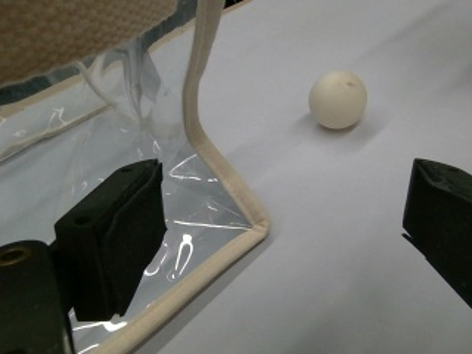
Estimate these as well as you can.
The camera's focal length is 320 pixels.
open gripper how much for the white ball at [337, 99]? about 3.9 centimeters
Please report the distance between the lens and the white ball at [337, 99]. about 21.1 centimeters
